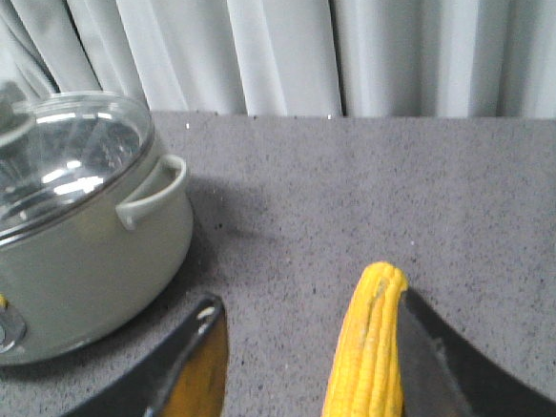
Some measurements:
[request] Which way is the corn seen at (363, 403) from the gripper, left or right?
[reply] Right.
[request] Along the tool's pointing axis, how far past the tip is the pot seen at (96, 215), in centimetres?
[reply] Approximately 21.4 cm.
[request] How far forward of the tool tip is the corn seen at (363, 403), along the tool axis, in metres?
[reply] Roughly 0.120 m.
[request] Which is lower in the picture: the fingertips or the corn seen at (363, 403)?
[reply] In the picture, the corn seen at (363, 403) appears lower than the fingertips.
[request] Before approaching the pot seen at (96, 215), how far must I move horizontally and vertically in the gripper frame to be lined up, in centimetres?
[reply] Go 14.9 cm to the left and 5.9 cm down.
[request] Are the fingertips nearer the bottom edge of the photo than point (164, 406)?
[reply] No.
